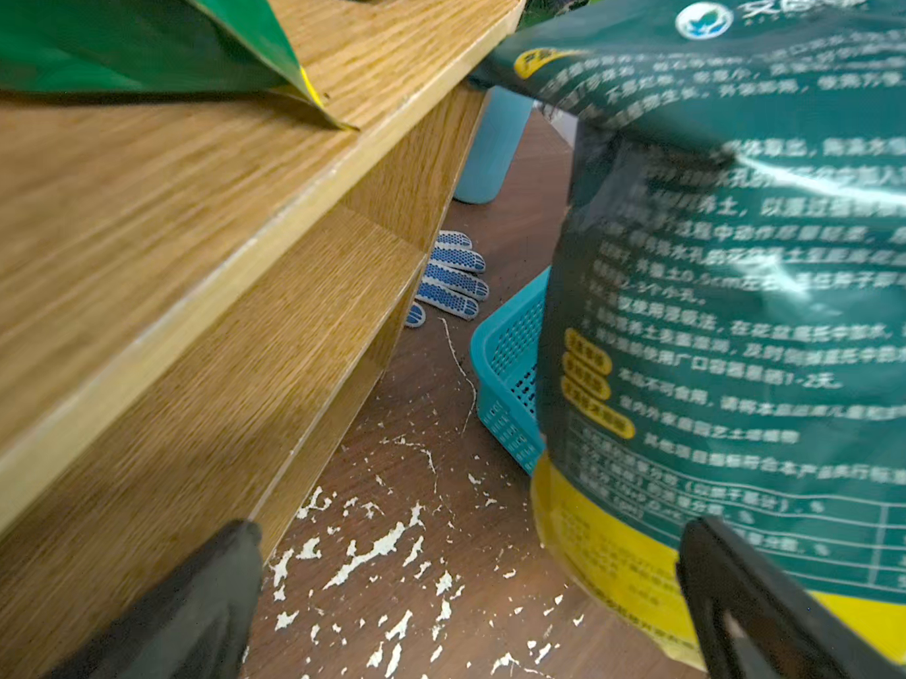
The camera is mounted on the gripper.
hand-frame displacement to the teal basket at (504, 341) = 1.5 inches to the right, 5.2 inches down, 10.9 inches forward.
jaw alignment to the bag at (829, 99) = 3.9 inches to the right, 3.0 inches up.
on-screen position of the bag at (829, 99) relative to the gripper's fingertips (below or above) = Above.
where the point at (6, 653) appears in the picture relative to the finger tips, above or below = Below.
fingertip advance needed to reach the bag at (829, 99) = 2.6 inches.
